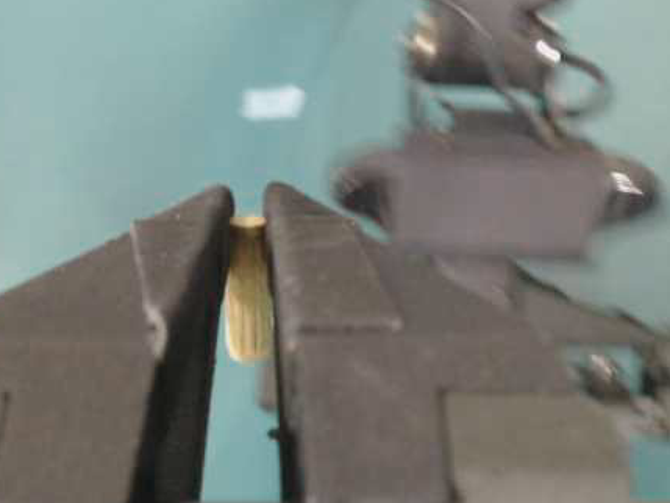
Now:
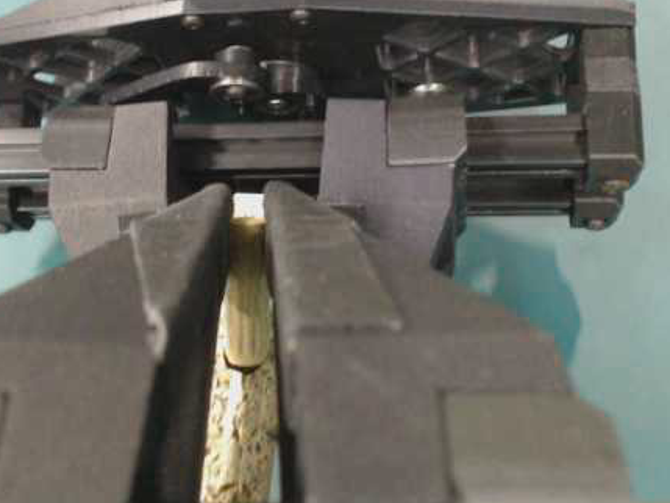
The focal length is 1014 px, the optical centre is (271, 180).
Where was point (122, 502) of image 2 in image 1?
on the gripper
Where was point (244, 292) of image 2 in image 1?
moved
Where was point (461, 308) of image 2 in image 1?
on the gripper
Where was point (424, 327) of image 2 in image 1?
on the gripper
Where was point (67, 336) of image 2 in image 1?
on the gripper
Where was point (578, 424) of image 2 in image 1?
on the gripper
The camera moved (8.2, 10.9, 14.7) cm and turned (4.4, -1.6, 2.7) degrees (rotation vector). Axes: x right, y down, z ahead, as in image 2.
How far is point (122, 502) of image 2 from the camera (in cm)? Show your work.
In image 1: it moves with the camera, so can't triangulate
Estimated depth ≈ 7.9 cm
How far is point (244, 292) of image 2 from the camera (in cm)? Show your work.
In image 1: it moved, so can't triangulate
Estimated depth ≈ 14.7 cm
